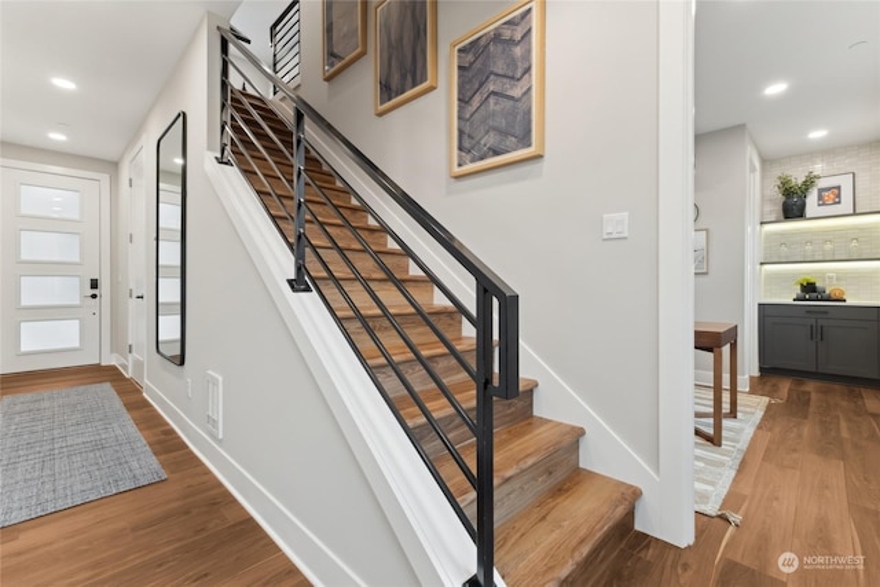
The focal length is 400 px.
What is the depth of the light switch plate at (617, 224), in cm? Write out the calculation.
Edge pixels: (615, 212), (615, 239)
Actual size ≈ 10.9 cm
Size in pixels = 239 - 212 = 27 px
Distance = focal length * actual size / size in pixels = 400 * 10.9 / 27 = 161.5 cm
